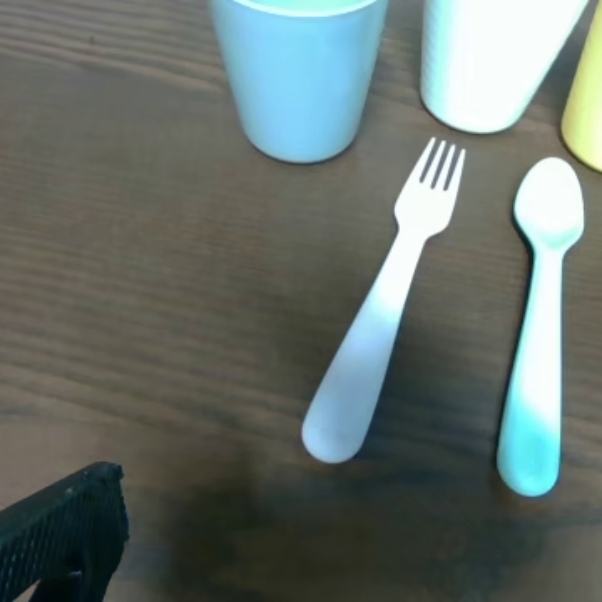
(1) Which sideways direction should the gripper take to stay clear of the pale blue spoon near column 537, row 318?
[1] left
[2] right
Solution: 1
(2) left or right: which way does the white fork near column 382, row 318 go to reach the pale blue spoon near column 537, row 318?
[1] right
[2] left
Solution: 1
